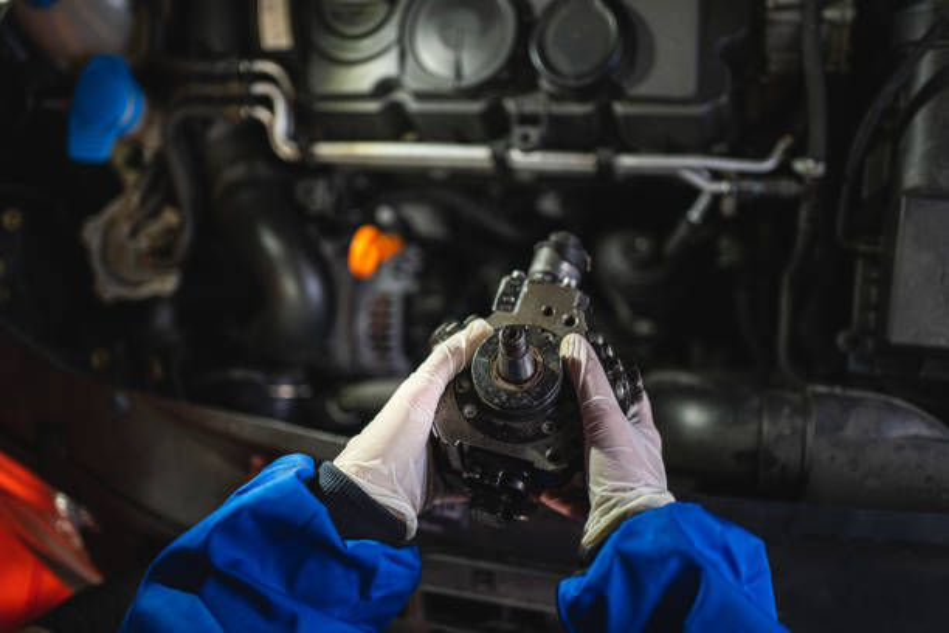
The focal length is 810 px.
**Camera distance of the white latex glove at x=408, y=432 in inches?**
roughly 20.8 inches

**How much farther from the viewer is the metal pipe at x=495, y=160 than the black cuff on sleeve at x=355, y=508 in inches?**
roughly 9.9 inches

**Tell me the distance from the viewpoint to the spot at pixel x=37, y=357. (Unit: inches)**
roughly 29.2 inches

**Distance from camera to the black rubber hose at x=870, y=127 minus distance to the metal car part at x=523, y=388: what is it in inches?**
roughly 5.4 inches

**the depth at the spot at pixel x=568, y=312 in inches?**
roughly 21.2 inches

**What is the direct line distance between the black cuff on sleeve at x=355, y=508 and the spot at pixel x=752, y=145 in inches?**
roughly 20.1 inches

